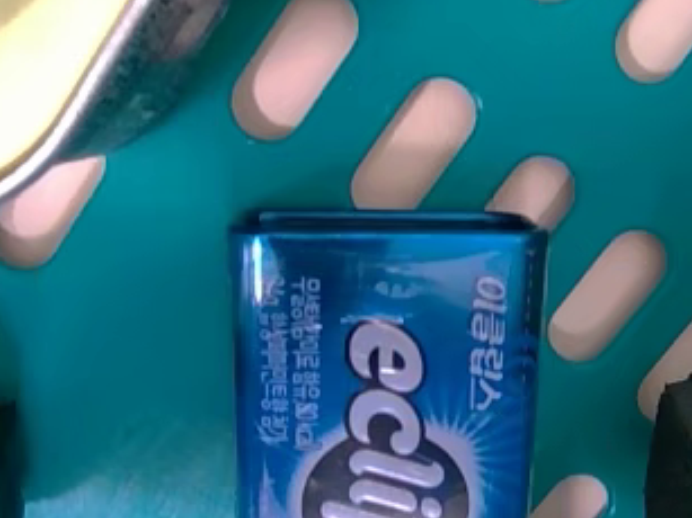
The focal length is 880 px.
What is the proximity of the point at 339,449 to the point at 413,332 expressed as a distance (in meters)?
0.017

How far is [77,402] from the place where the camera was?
0.130 metres

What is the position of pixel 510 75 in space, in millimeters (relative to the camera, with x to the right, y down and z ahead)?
(23, -25, 122)

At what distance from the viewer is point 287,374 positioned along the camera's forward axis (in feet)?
0.350

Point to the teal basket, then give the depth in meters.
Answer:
[125,456], 0.132 meters

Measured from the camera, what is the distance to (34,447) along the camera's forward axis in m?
0.131

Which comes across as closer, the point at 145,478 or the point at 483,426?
the point at 483,426

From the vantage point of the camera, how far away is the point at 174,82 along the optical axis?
0.365 feet

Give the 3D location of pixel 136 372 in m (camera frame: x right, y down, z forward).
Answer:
(-0.030, 0.017, 0.129)

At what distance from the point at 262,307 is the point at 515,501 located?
0.133 feet

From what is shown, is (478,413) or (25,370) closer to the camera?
(478,413)

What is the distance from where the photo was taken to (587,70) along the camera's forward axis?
122 millimetres

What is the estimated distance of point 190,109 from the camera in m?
0.122

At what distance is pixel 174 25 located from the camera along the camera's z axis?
8.7 centimetres

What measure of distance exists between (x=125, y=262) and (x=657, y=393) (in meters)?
0.082

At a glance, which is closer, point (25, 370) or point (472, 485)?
point (472, 485)

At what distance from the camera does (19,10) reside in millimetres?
71

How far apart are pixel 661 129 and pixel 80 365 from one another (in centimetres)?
9.0
